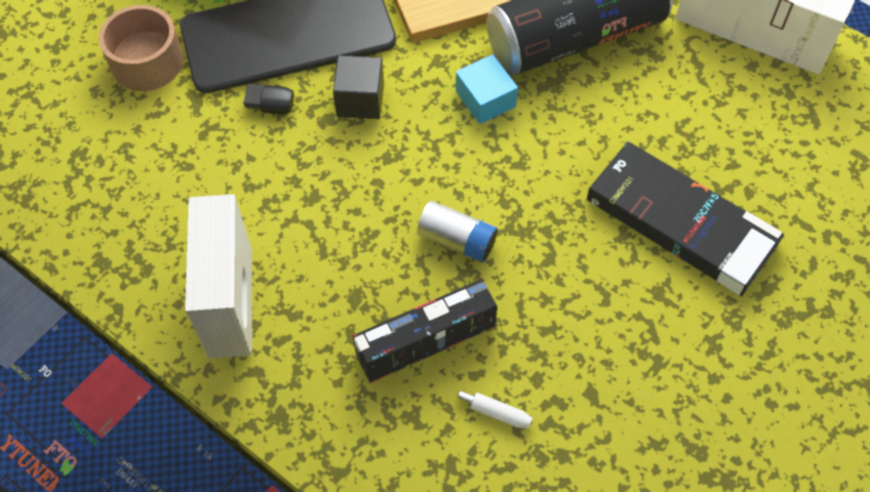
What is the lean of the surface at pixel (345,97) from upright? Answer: Roughly 1°
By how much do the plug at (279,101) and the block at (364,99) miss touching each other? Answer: Roughly 3.3 centimeters
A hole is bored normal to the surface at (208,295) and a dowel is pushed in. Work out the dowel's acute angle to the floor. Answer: Roughly 90°
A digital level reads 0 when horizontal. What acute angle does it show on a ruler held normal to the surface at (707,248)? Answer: Roughly 90°
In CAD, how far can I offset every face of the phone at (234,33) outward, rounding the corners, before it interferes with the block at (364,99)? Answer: Roughly 1.8 centimeters
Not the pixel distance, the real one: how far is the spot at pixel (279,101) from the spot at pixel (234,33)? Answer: Roughly 8.1 centimeters
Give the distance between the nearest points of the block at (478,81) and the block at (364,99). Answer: Roughly 5.4 centimeters
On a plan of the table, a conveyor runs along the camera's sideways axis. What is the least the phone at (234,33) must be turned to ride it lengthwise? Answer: Roughly 17°
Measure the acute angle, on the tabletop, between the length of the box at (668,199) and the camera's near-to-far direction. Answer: Roughly 52°
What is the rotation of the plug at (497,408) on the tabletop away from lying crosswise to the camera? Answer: Roughly 23°
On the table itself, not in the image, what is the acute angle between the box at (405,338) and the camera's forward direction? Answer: Roughly 65°
